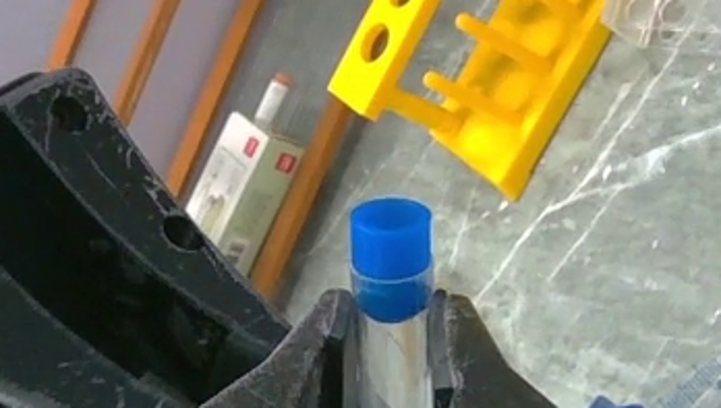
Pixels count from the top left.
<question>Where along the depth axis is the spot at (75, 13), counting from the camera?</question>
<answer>24.3 inches</answer>
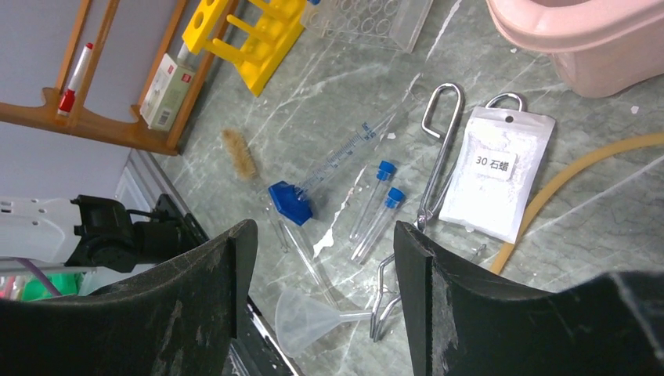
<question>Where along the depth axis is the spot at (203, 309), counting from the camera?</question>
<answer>3.6 inches</answer>
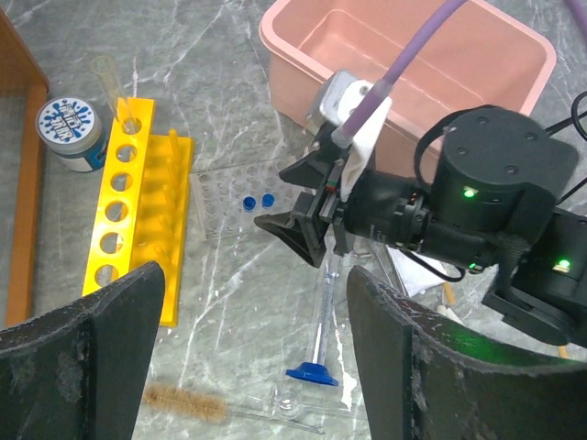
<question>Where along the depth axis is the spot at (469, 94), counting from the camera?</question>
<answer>22.2 inches</answer>
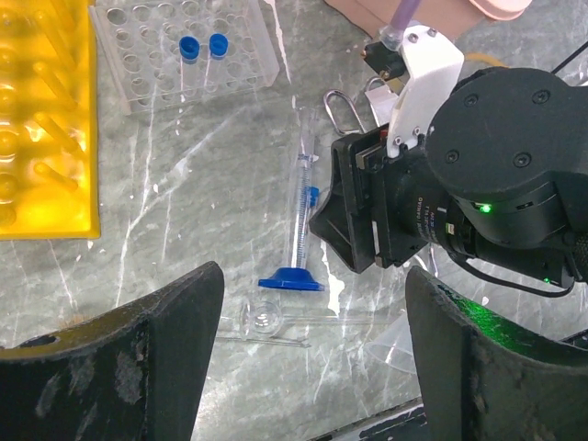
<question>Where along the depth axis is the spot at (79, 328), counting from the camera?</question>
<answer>3.5 inches</answer>
